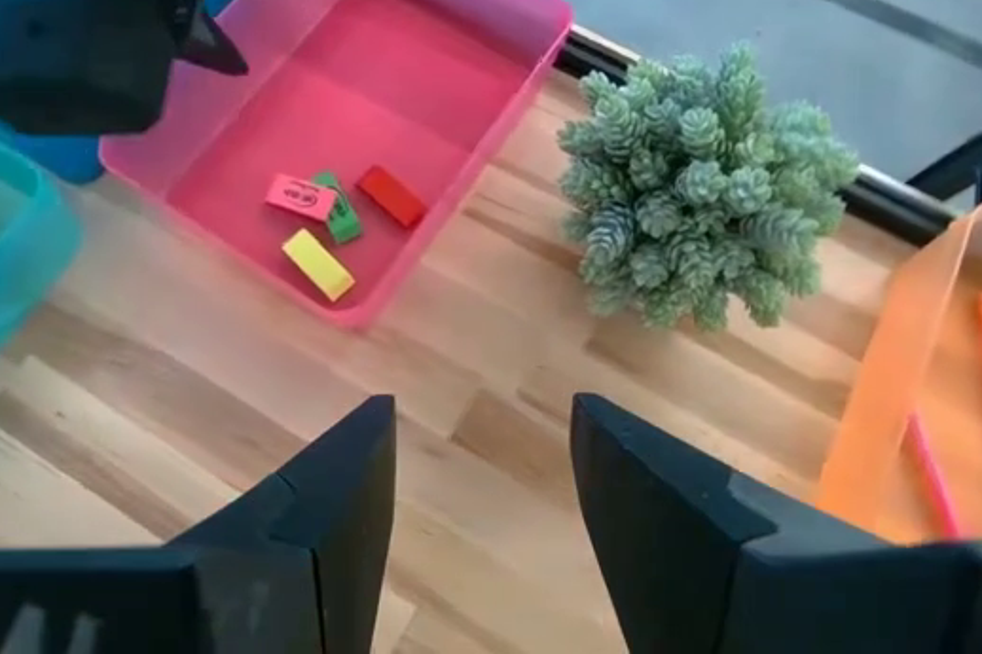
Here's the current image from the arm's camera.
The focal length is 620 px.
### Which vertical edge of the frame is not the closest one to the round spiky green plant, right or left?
Left

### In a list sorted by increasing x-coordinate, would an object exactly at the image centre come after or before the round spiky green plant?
Before

